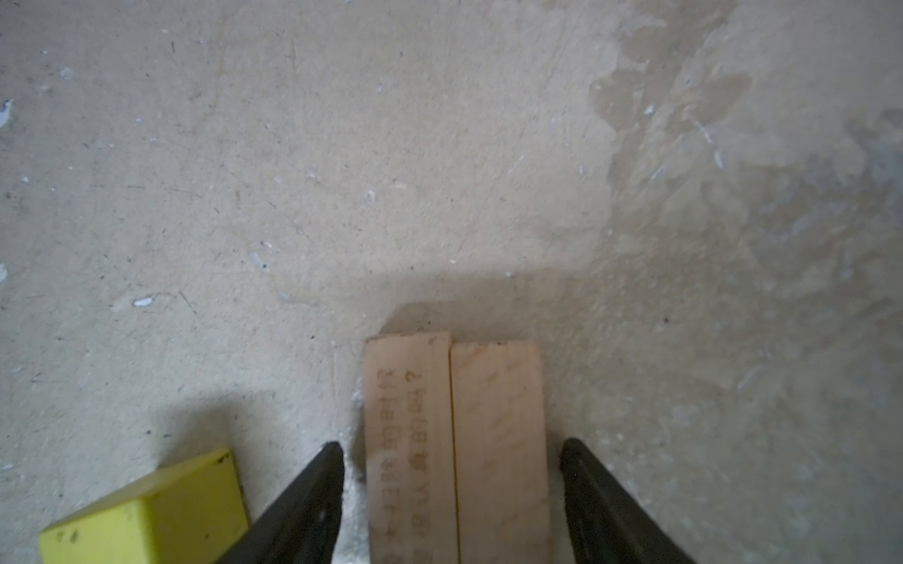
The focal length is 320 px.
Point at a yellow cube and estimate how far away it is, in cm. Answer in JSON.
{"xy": [174, 520], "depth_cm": 8.2}
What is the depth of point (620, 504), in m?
0.068
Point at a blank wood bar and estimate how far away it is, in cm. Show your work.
Position in the image: (496, 372)
Edges: (456, 456), (545, 451)
Apparent size = √((545 − 456)² + (456 − 451)²) = 89 px
Actual size ≈ 2.4 cm
Distance = focal length × actual size ÷ apparent size = 320 × 2.4 ÷ 89 = 8.6 cm
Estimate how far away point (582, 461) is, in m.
0.081
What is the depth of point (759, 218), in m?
0.098
